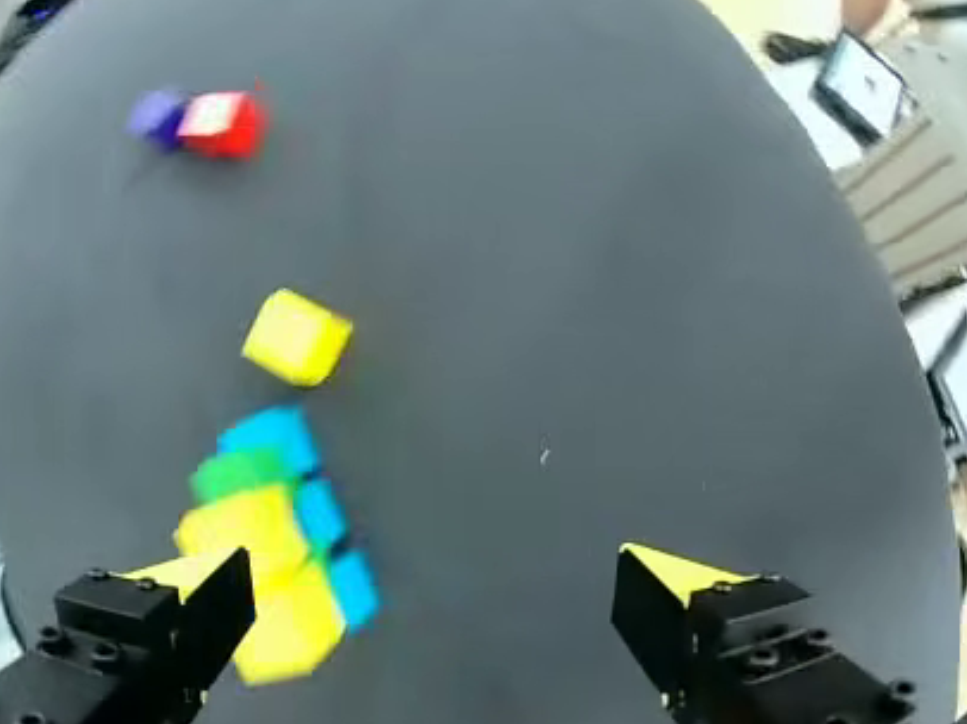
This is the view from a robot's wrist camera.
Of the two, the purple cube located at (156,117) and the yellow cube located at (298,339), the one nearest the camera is the yellow cube.
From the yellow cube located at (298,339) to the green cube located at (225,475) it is seven centimetres.
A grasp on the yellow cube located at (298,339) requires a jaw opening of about four centimetres.
